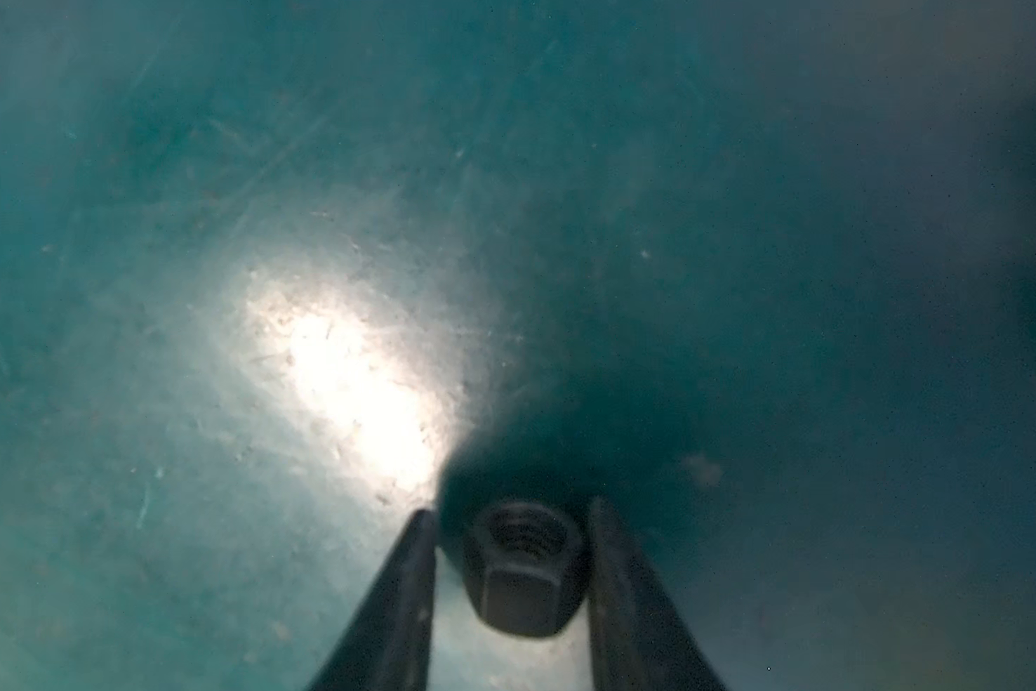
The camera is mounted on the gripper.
Operator: how wide would u say the black nut is
In centimetres, please.
Robot: 2.2 cm
Operator: Estimate depth: the black nut.
A. 8.3 cm B. 17.5 cm C. 25.3 cm D. 12.0 cm
Robot: A. 8.3 cm
